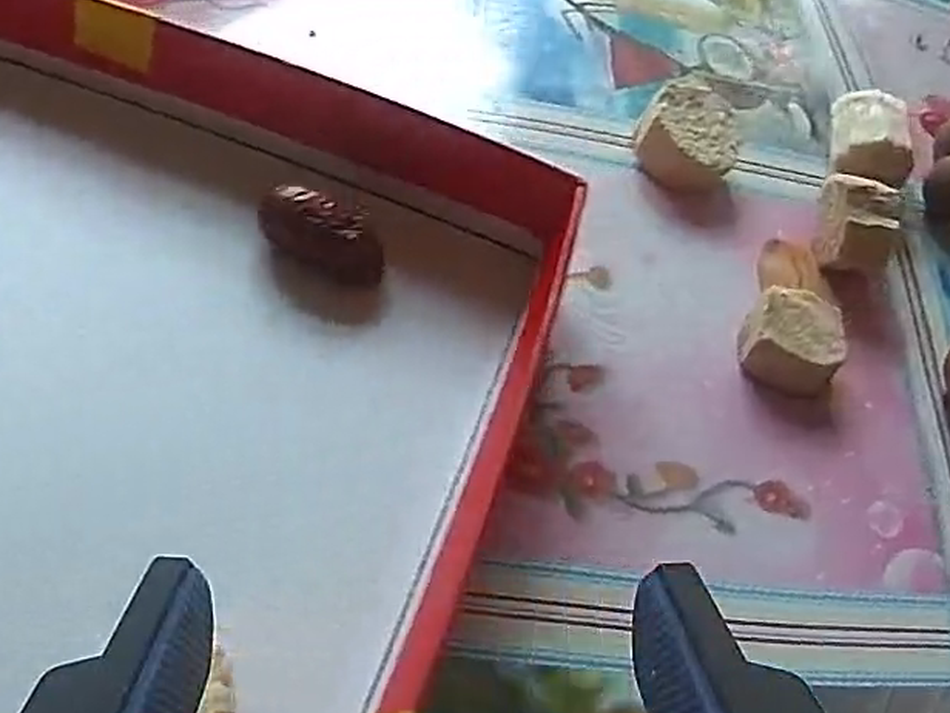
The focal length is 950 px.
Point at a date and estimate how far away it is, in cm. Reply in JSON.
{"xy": [306, 224], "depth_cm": 21.2}
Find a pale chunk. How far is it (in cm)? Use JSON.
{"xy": [795, 343], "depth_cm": 21.7}
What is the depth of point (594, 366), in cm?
22.3
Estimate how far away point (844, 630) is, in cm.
18.8
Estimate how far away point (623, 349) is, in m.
0.23
